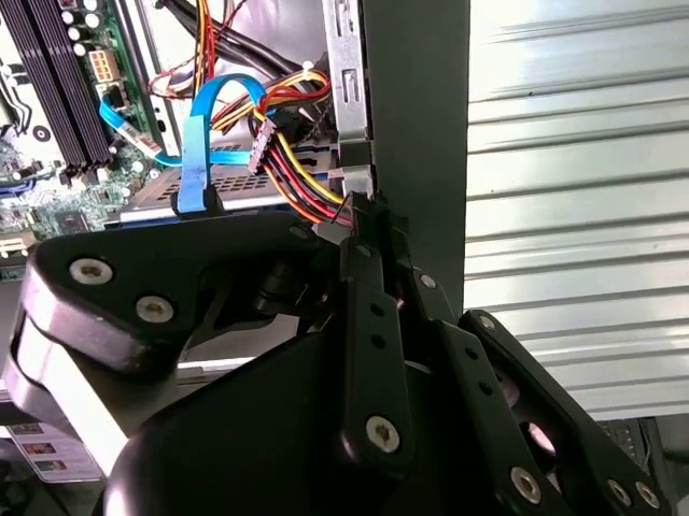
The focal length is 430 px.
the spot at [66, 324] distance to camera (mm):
66
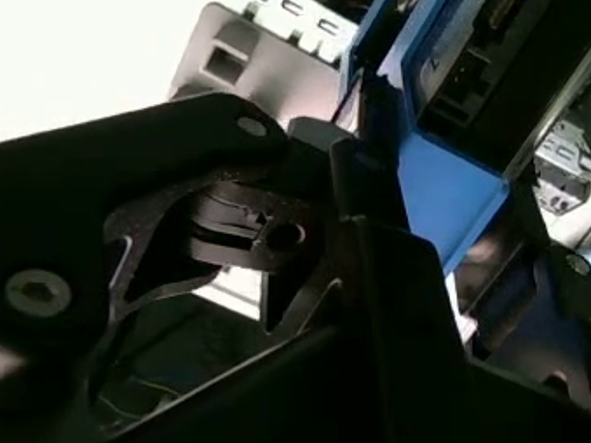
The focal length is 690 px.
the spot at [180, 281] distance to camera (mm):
107
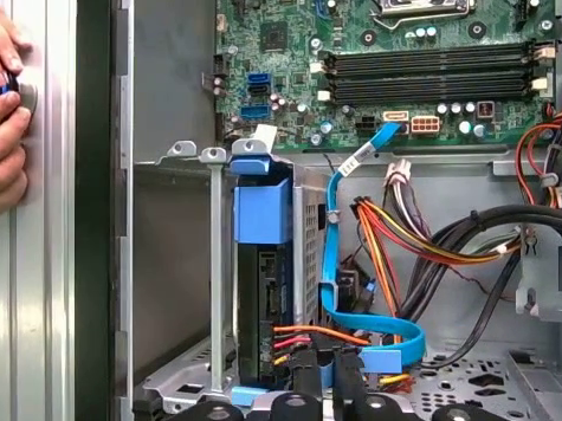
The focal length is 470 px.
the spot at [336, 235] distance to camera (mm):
293
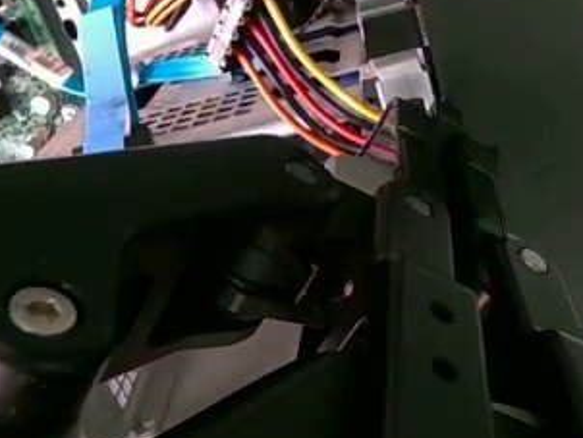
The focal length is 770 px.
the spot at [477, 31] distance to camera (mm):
161
